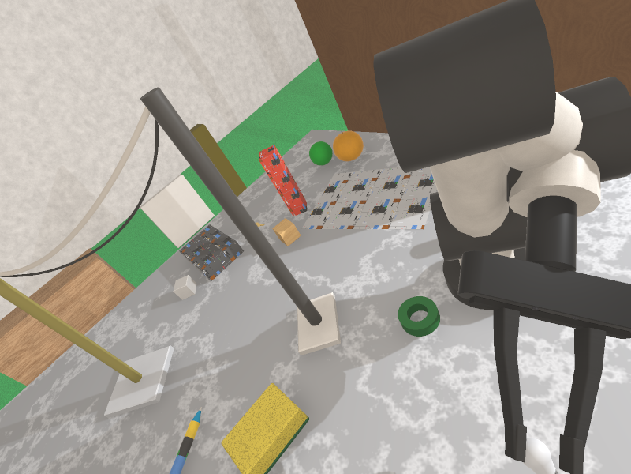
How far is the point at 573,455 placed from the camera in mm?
287

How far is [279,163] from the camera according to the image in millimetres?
840

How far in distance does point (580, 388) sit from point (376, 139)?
83.6 centimetres

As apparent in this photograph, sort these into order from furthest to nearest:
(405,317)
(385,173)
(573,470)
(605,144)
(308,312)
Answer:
(385,173)
(308,312)
(405,317)
(605,144)
(573,470)

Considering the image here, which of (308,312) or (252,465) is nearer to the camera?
(252,465)

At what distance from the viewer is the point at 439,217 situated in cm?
48.0

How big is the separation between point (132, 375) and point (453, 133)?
0.722 m

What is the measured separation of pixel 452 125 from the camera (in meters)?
0.259

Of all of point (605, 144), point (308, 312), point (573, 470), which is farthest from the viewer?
point (308, 312)

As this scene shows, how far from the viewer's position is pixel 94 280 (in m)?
1.538

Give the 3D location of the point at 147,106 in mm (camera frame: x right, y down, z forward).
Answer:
(-176, -137, 388)

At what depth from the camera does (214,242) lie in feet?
3.057

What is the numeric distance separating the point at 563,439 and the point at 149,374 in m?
0.686

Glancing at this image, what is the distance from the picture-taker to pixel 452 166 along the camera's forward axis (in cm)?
32.5

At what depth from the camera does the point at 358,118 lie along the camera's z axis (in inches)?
51.77

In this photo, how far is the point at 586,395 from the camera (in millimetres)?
300

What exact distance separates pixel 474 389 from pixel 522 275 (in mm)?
221

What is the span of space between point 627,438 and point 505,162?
1.036 ft

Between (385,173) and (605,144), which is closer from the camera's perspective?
(605,144)

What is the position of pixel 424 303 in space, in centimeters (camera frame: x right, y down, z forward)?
(17.0, 10.3, 57.3)

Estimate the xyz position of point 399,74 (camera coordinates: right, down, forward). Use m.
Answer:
(0.060, -0.115, 0.262)

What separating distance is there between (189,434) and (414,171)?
0.689 m

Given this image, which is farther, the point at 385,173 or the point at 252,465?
the point at 385,173
